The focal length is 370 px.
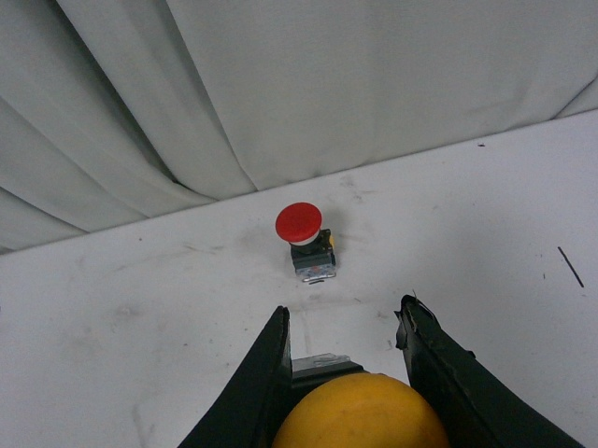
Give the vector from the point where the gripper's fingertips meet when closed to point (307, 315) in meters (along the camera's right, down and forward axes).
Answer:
(0.000, 0.055, 0.231)

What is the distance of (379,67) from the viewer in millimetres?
300

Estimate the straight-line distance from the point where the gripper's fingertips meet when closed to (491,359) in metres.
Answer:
0.23

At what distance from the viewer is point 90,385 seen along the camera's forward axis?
1.142ft

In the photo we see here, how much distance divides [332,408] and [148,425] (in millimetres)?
307

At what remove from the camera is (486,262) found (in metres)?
0.32

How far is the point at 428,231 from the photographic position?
350 mm

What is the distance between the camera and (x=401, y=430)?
6.7 centimetres

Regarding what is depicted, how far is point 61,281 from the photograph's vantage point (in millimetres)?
439

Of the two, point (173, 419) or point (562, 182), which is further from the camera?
point (562, 182)

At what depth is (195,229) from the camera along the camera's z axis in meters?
0.43

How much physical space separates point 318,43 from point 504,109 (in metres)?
0.20

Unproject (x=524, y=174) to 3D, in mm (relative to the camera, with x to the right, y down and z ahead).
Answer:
(220, -53, 361)

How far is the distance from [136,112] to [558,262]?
0.37 m

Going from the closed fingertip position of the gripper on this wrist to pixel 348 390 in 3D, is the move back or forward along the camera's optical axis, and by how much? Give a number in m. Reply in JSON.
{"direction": "back", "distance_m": 0.029}

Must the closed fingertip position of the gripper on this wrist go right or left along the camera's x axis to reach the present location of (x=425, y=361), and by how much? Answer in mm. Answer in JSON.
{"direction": "right", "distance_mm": 19}

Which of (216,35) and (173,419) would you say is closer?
(216,35)

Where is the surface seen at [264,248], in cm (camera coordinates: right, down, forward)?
(-3.6, 2.1, 38.8)

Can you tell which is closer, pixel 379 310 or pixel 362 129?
pixel 379 310

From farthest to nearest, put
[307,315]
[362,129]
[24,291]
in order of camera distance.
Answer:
[24,291], [362,129], [307,315]

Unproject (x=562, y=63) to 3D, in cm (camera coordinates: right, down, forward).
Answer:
(22.8, -14.3, 31.8)

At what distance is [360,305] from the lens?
0.32 m

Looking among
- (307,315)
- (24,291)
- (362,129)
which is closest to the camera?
(307,315)

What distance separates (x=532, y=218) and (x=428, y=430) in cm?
32.5

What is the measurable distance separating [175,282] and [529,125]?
412mm

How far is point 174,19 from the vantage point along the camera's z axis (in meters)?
0.26

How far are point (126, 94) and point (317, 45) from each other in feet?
0.50
